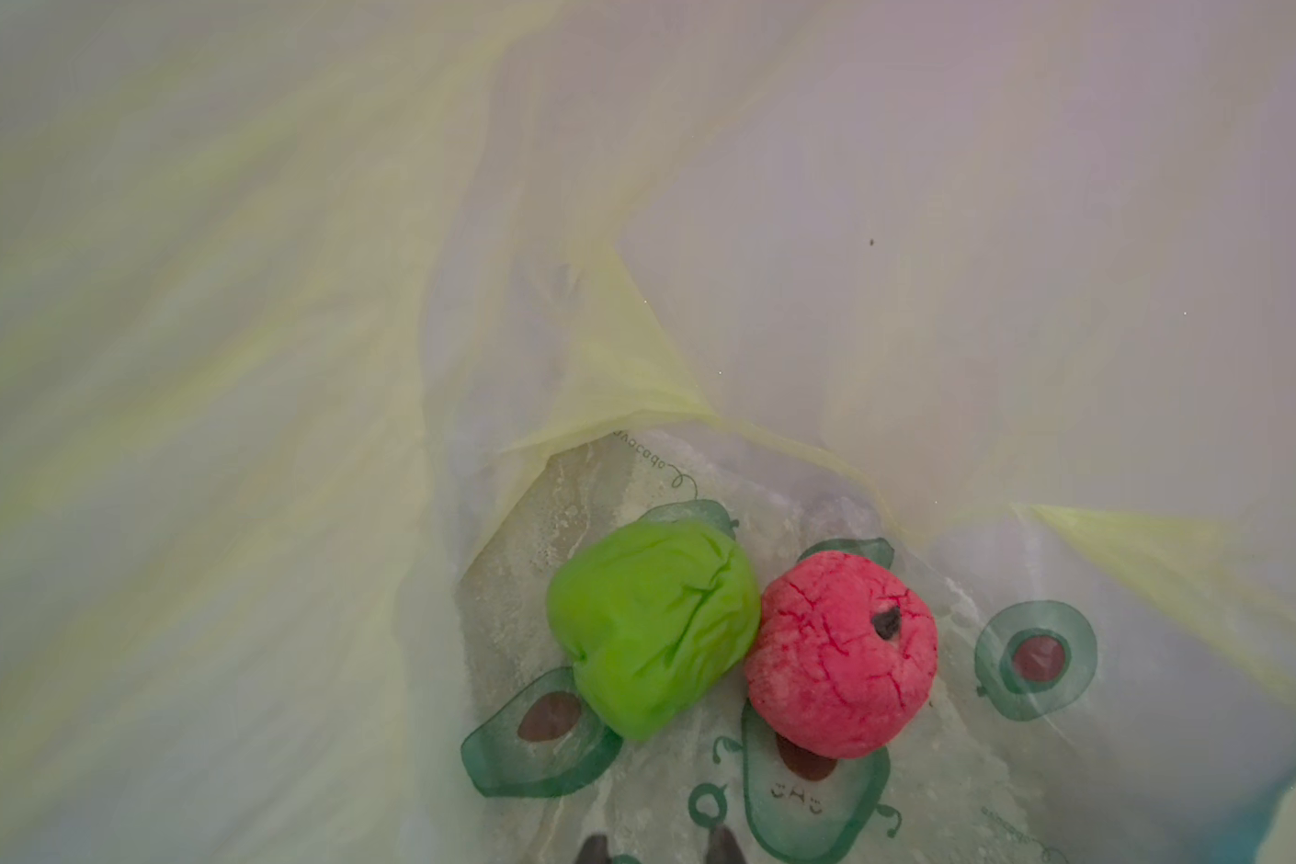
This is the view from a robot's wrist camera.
### I'm wondering whether the cracked round pink-red fruit located at 843,657 is less wide than 27 mm. (Y/N)
N

### What's the grasp width for the wrinkled round green fruit located at 653,600? Answer in a sentence.
The estimated width of the wrinkled round green fruit located at 653,600 is 70 mm.

### Tell me the distance between the camera and the cracked round pink-red fruit located at 843,657. Answer in a sentence.
In camera coordinates, the cracked round pink-red fruit located at 843,657 has a depth of 210 mm.

### What distance separates the wrinkled round green fruit located at 653,600 from the camera? Answer in a sentence.
The distance from the camera to the wrinkled round green fruit located at 653,600 is 203 mm.

